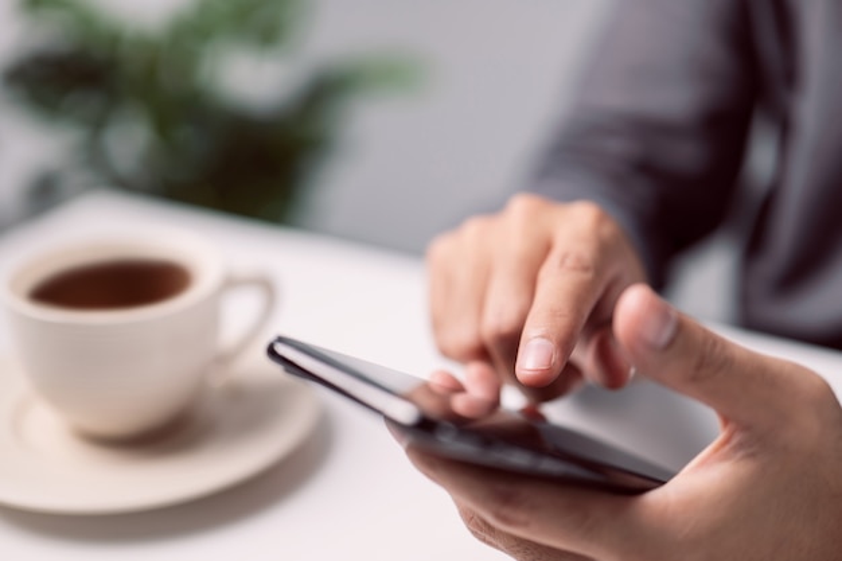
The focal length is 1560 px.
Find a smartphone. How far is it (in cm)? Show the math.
Pixel: (470, 433)
Endpoints: (268, 353), (655, 486)
Span in pixels = √((655 - 268)² + (486 - 353)²) = 409 px
Physical span ≈ 13.2 cm
Depth = focal length · physical span / span in pixels = 1560 · 13.2 / 409 = 50.3 cm
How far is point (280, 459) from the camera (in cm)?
67.2
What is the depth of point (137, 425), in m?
0.679
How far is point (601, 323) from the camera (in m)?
0.690
